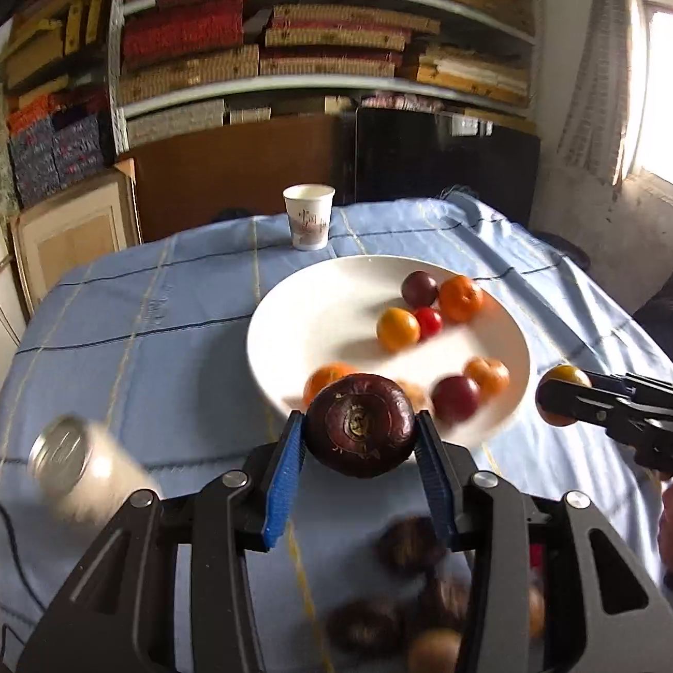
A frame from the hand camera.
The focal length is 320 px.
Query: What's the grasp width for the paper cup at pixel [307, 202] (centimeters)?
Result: 5.8 cm.
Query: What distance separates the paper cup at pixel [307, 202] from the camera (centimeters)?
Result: 39.4 cm.
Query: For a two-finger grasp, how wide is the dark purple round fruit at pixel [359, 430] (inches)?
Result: 1.6 in.
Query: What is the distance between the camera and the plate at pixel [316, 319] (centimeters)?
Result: 32.1 cm.
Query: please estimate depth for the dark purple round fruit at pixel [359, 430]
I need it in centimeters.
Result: 10.9 cm.
